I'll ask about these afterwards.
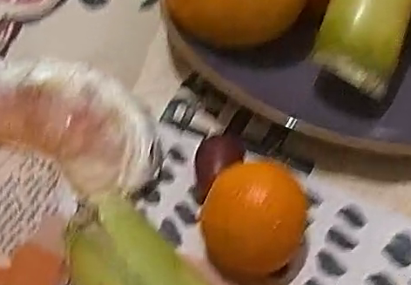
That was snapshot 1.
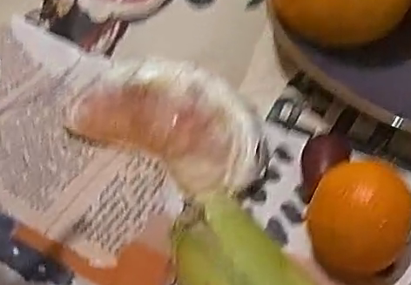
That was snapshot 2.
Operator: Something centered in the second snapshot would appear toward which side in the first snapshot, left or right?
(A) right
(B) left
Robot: B
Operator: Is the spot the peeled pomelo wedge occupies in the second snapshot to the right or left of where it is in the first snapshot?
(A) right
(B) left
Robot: A
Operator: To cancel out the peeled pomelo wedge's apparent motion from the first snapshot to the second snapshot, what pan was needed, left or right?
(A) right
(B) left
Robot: A
